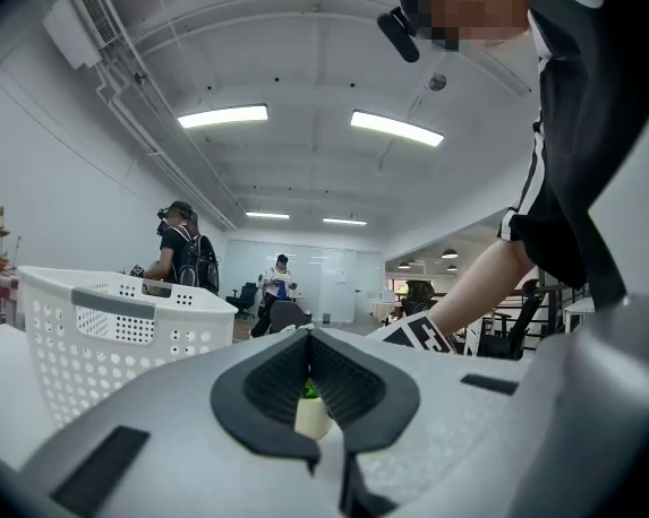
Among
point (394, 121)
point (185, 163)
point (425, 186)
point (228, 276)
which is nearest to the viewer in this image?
point (394, 121)

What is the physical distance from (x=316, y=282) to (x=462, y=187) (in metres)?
4.374

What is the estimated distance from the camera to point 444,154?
9.020 ft

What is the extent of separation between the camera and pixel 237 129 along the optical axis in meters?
2.379

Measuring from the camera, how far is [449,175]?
3060 mm

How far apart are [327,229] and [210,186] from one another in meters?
3.718

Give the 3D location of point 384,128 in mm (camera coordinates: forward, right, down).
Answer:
(1588, 706, -1466)

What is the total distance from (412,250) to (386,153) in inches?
104.01

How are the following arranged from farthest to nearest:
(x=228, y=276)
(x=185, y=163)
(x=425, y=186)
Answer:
(x=228, y=276)
(x=425, y=186)
(x=185, y=163)

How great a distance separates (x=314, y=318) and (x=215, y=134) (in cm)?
515.4

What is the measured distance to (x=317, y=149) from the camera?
3.027 meters

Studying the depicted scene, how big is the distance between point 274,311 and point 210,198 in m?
3.703

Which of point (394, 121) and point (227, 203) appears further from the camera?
point (227, 203)

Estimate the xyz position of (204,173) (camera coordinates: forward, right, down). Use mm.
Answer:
(3319, -2931, -2086)

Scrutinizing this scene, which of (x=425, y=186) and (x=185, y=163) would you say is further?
(x=425, y=186)

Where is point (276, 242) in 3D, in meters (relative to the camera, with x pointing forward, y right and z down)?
(5.203, -1.491, -0.512)

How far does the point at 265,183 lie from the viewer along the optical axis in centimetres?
421.3

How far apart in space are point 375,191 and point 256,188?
3.377 metres

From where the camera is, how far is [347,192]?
182.64 inches

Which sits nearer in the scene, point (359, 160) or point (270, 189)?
point (359, 160)

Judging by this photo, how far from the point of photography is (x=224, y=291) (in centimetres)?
466.5

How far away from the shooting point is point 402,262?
6357 millimetres

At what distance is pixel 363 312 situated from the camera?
204.00 inches
